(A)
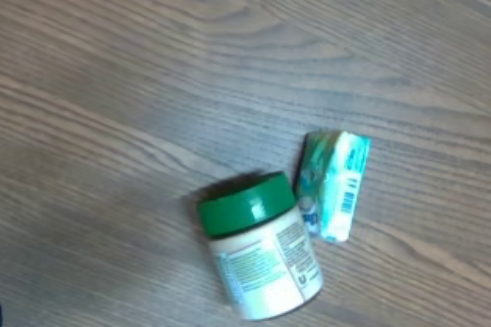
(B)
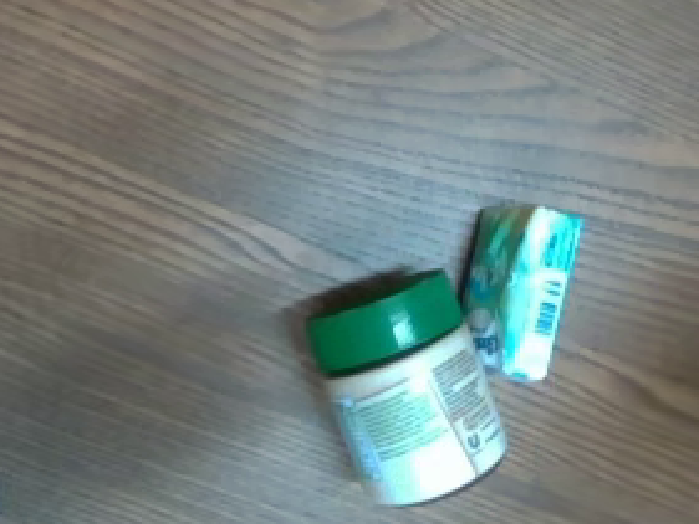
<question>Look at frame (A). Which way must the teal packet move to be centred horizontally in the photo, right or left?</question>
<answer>Left</answer>
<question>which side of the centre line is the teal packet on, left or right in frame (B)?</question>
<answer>Right</answer>
